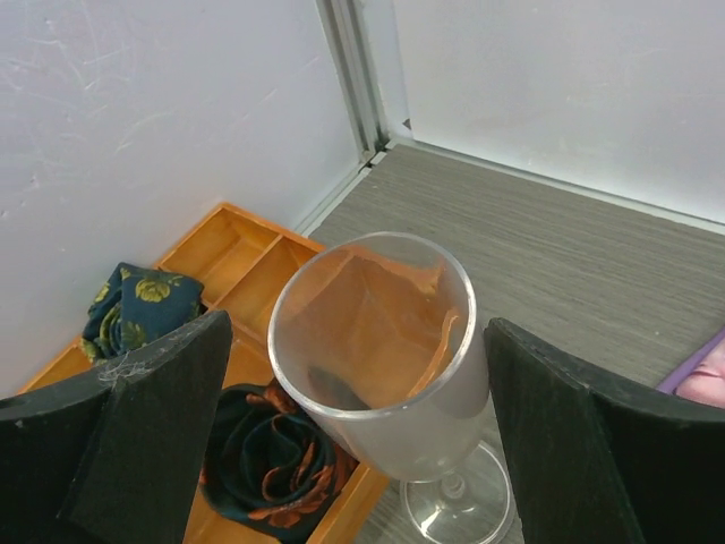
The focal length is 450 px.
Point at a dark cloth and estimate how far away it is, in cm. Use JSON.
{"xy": [142, 305], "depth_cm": 31.2}
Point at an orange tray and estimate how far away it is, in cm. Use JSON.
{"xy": [242, 255], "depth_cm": 43.3}
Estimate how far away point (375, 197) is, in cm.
44.6
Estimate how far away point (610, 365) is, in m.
0.295
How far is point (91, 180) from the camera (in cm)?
32.2
